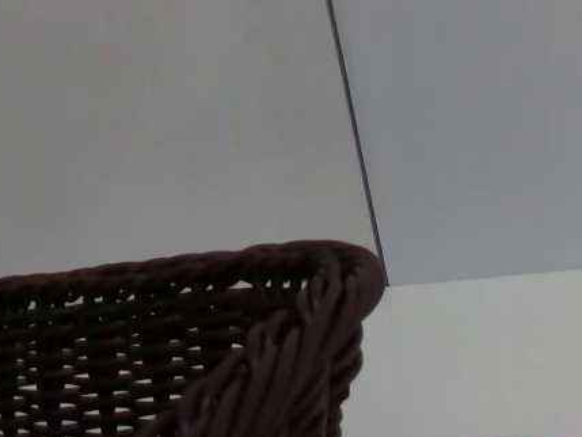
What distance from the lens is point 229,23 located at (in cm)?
50.5

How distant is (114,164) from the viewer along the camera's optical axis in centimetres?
55.4

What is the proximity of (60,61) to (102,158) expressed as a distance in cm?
6.8

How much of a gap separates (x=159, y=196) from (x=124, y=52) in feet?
0.32

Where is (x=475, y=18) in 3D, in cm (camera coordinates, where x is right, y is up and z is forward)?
(10.6, 11.5, 46.9)

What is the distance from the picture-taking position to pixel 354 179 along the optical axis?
1.704 ft

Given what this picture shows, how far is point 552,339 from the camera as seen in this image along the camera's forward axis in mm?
452

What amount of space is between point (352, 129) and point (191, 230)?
0.13m

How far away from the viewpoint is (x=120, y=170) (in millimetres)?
555

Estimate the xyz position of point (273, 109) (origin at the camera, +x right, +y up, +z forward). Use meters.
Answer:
(-0.011, 0.069, 0.516)

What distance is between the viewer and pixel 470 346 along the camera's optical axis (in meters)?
0.47

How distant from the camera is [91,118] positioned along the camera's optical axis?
1.792ft

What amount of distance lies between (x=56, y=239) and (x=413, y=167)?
25.5 cm

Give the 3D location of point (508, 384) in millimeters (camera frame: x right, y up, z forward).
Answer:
(113, -87, 429)

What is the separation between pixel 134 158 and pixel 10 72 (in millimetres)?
97

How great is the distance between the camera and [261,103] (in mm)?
517

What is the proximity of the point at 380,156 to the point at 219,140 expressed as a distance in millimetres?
105

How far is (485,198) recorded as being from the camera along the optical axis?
0.50m
